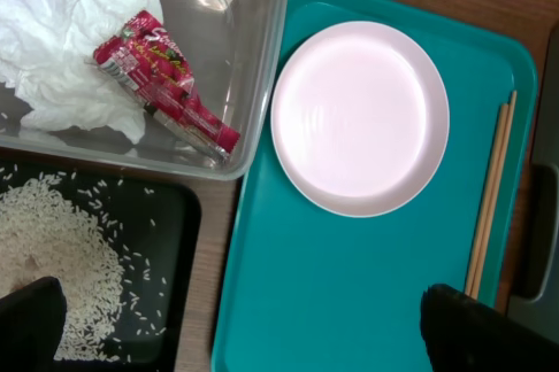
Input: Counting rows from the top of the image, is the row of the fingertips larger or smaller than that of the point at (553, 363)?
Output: smaller
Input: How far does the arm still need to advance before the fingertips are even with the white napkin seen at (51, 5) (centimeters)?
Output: 24
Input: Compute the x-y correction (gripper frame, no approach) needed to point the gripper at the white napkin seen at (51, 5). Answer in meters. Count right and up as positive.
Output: -0.15, 0.06
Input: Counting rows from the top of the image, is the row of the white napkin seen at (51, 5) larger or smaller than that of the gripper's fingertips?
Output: smaller
